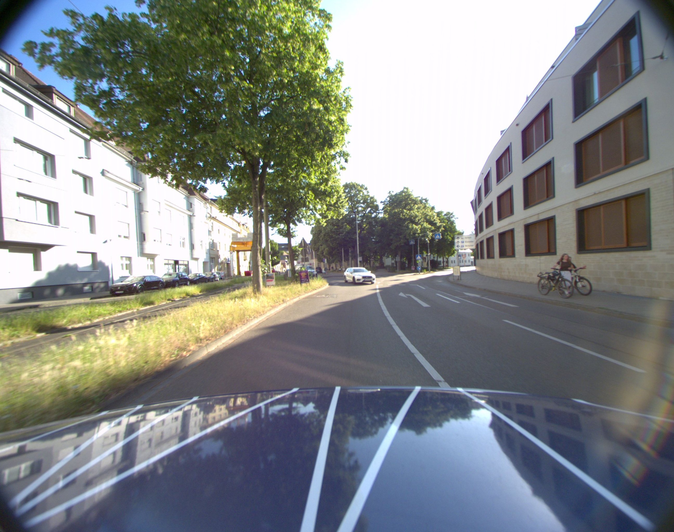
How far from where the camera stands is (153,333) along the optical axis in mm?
5707

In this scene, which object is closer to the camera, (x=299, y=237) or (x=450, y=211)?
(x=299, y=237)

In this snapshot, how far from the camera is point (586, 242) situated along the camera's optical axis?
1057cm

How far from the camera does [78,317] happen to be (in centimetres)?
777

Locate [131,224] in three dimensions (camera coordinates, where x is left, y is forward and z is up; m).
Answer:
(21.07, 24.13, 4.55)

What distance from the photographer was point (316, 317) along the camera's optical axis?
784 cm

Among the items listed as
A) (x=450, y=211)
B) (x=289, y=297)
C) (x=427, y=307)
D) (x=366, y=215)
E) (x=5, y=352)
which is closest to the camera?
(x=5, y=352)

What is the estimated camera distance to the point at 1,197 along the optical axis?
12954 millimetres

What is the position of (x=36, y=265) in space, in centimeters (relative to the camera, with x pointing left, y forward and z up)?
(1972, 1544, 21)

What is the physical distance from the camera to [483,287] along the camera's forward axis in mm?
15359

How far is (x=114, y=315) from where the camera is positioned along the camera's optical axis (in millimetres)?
9074

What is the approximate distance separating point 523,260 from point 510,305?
27.8ft

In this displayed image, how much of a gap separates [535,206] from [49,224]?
1228 inches

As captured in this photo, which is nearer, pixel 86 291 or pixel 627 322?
pixel 627 322

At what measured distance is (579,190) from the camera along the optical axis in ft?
34.6

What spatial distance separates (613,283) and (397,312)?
866 cm

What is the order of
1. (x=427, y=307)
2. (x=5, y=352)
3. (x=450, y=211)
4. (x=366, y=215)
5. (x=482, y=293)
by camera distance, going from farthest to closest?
(x=450, y=211) > (x=366, y=215) > (x=482, y=293) > (x=427, y=307) > (x=5, y=352)

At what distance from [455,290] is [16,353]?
17690 mm

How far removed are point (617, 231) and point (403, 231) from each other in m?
32.7

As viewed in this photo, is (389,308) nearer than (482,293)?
Yes

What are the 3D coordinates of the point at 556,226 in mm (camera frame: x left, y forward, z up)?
(-11140, 12068, 2169)

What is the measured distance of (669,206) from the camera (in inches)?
288

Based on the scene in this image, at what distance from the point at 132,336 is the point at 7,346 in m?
3.30
